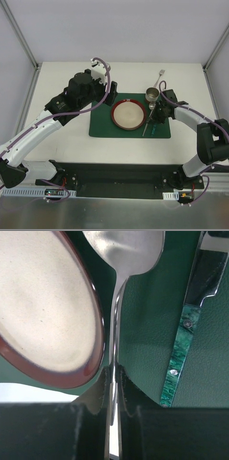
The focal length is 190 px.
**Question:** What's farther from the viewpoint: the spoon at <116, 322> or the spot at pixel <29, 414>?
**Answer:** It's the spoon at <116, 322>.

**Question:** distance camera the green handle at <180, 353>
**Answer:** I'd estimate 5.6 inches.

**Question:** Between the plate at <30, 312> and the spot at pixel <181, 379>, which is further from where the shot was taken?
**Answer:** The plate at <30, 312> is further.

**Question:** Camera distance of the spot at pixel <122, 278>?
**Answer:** 3.8 inches from the camera.

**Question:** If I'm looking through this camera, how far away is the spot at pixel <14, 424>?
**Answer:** Somewhere near 1.3 inches.

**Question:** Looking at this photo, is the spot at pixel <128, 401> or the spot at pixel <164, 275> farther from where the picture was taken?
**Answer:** The spot at pixel <164, 275>, it's more distant.

